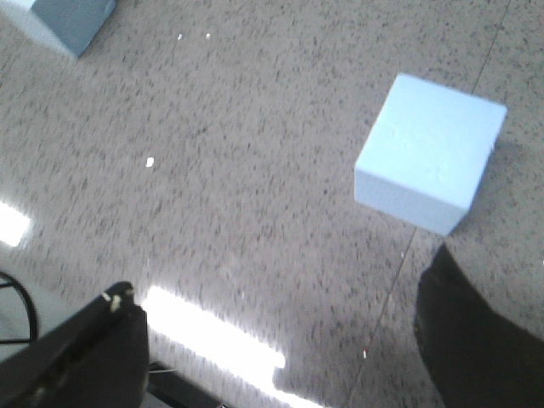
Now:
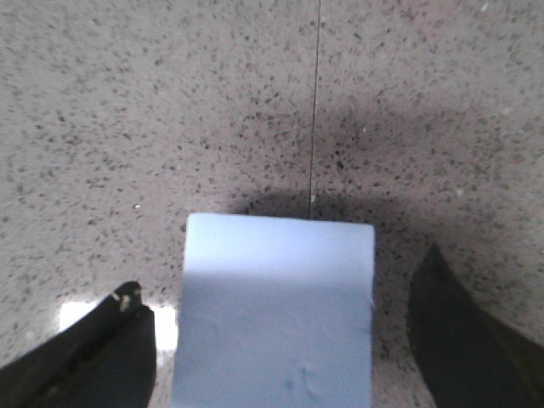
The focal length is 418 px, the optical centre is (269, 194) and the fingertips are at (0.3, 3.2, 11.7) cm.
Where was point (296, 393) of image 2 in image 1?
[430, 177]
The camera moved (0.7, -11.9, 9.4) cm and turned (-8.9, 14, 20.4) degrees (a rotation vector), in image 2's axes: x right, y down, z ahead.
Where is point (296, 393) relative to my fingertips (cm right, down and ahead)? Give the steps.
Same point in image 1: (430, 177)
Lens distortion: small
Corrected for the turn = (430, 177) rotated by (8.9, -14, -20.4) degrees = (299, 79)
Shift in y = 79 - 393 = -314 px
Pixels from centre = 79 - 194 = -115 px
Depth = (focal length · move down - pixels from centre · move ahead) / shift = (418 · (-11.9) - (-115) · 9.4) / (-314) = (-4974.2 - (-1081)) / (-314) = -3893.2 / (-314) = 12.4 cm
Right of the camera = (x - centre x) · depth / focal length = (296 - 269) · 12.4 / 418 = 0.8 cm
Down from the camera = (y - centre y) · depth / focal length = (393 - 194) · 12.4 / 418 = 5.9 cm
From the fingertips = (right, down, depth) - fingertips = (0.8, 5.9, 12.4) - (0.3, 3.2, 11.7) = (0.5, 2.7, 0.7) cm
Between the fingers? no
